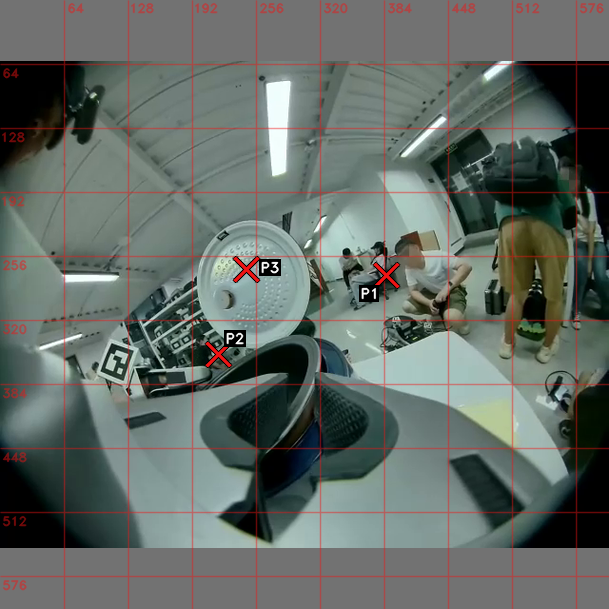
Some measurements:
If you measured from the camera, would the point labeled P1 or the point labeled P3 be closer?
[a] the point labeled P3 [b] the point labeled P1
a
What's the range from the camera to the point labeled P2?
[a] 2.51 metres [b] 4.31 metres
a
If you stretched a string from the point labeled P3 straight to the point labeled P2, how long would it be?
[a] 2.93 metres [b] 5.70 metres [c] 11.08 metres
a
